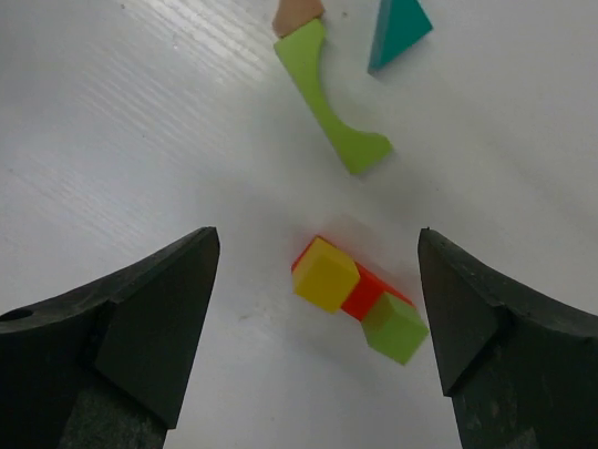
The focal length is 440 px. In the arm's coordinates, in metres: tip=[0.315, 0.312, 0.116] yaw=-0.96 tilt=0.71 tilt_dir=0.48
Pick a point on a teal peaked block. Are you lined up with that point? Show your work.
Teal peaked block: pixel (403, 22)
Going straight down, the gripper lands at: (305, 188)
Gap right in the picture ≈ 0.046 m
Gap up in the picture ≈ 0.085 m
Picture right, in the arm's axes = (cos(yaw), sin(yaw)) = (cos(-0.96), sin(-0.96)) = (0.574, -0.819)
Picture up, in the arm's axes = (-sin(yaw), cos(yaw)) = (0.819, 0.574)
Move = gap right · picture right + gap up · picture up = 0.046 · (0.574, -0.819) + 0.085 · (0.819, 0.574) = (0.096, 0.011) m
New position = tip + move = (0.315, 0.312) + (0.096, 0.011) = (0.411, 0.323) m
Distance to move = √(0.096² + 0.011²) = 0.097 m
Lined up (within 0.02 m)? 0.097 ≥ 0.02, so no
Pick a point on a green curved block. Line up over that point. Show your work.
Green curved block: pixel (361, 150)
Going straight down, the gripper lands at: (305, 188)
Gap right in the picture ≈ 0.027 m
Gap up in the picture ≈ 0.024 m
Picture right, in the arm's axes = (cos(yaw), sin(yaw)) = (cos(-0.96), sin(-0.96)) = (0.574, -0.819)
Picture up, in the arm's axes = (-sin(yaw), cos(yaw)) = (0.819, 0.574)
Move = gap right · picture right + gap up · picture up = 0.027 · (0.574, -0.819) + 0.024 · (0.819, 0.574) = (0.035, -0.008) m
New position = tip + move = (0.315, 0.312) + (0.035, -0.008) = (0.350, 0.304) m
Distance to move = √(0.035² + (-0.008)²) = 0.036 m
Already lined up (within 0.02 m)? 0.036 ≥ 0.02, so no
